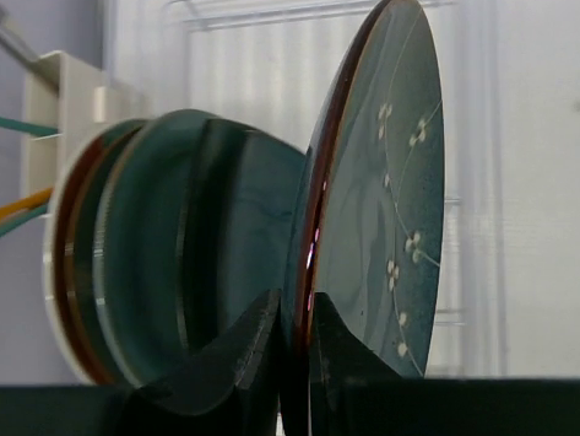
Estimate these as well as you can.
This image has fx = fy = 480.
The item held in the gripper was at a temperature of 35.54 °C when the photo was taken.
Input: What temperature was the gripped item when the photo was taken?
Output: It was at 35.54 °C.
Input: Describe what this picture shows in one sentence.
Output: A dark gripper holds a dark plate decorated with pale flowers on thin stems, with more dark round plates standing on edge beside it in a rack.
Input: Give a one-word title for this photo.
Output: Plates
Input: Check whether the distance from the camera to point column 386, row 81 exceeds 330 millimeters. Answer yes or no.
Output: No.
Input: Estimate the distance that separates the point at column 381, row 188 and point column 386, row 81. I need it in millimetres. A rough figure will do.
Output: 45 millimeters.
